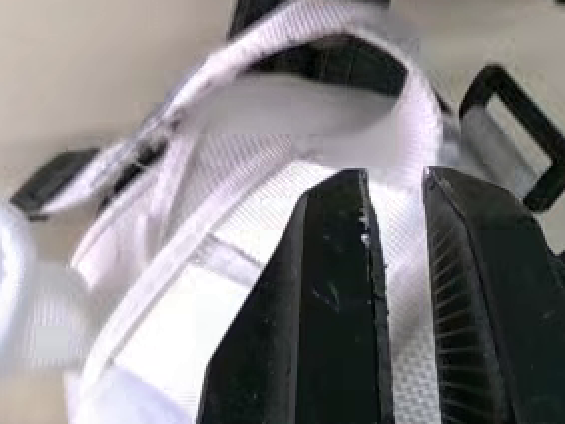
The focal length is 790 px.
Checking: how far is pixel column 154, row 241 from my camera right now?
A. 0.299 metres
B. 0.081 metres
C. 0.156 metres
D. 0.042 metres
C. 0.156 metres
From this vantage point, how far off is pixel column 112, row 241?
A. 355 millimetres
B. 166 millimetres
B. 166 millimetres
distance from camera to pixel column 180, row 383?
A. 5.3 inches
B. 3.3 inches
A. 5.3 inches
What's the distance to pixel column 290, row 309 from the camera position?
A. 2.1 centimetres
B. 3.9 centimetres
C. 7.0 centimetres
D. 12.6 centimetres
C. 7.0 centimetres
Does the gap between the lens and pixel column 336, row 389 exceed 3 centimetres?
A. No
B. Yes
B. Yes
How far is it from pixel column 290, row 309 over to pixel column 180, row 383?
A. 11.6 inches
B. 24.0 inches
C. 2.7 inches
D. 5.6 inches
C. 2.7 inches
